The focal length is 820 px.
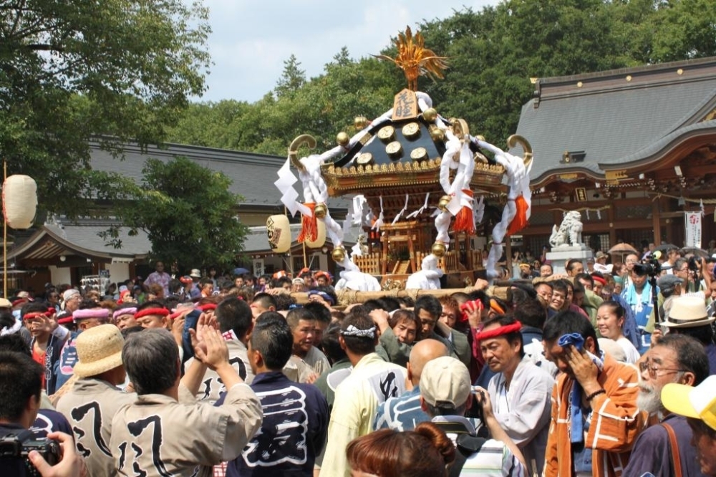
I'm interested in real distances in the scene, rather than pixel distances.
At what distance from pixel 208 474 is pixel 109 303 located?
16.8 feet

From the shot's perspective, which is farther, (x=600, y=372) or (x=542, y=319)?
(x=542, y=319)

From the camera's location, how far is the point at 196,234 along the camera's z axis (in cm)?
1622

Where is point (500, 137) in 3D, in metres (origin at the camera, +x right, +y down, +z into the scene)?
(5.44, -3.88, 31.42)

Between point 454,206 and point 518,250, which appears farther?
point 518,250

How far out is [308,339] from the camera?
191 inches

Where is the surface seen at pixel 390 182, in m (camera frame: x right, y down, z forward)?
(0.38, -0.64, 9.47)

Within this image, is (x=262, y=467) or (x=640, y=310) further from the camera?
(x=640, y=310)

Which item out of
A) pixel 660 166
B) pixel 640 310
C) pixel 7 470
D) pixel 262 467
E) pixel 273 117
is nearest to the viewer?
pixel 7 470

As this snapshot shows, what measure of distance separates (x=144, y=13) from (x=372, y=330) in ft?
43.1

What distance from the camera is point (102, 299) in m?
11.3

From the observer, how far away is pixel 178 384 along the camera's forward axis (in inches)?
127

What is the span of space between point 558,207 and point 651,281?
552 inches

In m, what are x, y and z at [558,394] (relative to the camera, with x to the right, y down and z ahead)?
(0.88, 0.68, 3.60)

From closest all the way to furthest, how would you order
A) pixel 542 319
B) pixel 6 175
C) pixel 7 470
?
pixel 7 470
pixel 542 319
pixel 6 175

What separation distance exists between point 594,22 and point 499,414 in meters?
31.7

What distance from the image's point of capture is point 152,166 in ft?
55.7

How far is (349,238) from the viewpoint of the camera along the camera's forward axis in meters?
24.5

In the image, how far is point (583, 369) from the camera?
3.38 meters

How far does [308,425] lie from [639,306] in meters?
5.68

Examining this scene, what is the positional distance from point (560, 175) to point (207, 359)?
1662 cm

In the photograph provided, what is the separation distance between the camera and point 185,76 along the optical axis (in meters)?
15.7

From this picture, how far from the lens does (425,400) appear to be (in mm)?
3141
